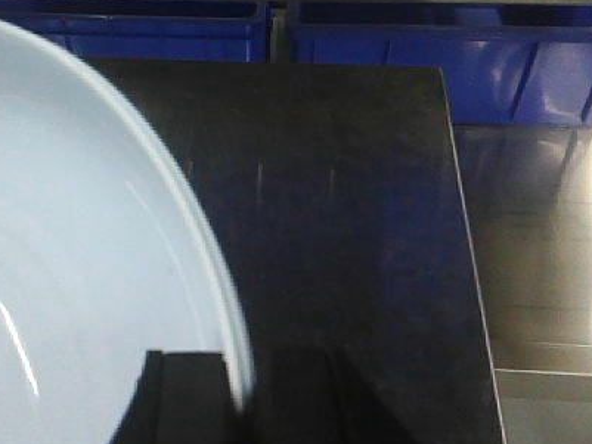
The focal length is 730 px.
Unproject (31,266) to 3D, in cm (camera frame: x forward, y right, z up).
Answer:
(16.2, -6.0, -1.0)

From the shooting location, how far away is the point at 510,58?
1.027 m

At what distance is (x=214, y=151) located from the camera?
0.444m

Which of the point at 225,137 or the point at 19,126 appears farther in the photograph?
the point at 225,137

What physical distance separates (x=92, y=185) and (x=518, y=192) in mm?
945

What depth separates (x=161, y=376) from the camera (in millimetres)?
104

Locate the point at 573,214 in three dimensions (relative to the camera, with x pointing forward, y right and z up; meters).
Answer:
(1.005, 0.364, 0.010)

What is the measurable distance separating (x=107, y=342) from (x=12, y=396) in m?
0.026

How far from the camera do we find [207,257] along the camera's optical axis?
0.394 feet

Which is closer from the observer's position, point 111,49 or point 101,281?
point 101,281

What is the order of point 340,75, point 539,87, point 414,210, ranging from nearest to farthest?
1. point 414,210
2. point 340,75
3. point 539,87

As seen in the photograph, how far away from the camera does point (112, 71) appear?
1.627ft

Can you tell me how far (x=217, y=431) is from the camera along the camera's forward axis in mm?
93

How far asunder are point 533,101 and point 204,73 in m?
0.714

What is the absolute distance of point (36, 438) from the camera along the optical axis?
0.155 m

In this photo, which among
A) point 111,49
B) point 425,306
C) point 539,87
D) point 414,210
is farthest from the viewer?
point 539,87

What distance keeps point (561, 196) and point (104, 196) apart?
962 millimetres

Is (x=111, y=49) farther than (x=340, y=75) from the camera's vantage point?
Yes

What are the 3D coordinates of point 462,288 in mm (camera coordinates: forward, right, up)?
(377, 83, -33)

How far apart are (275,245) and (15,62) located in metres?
0.253

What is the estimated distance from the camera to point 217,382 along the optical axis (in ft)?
0.337

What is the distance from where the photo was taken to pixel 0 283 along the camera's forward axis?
0.536ft
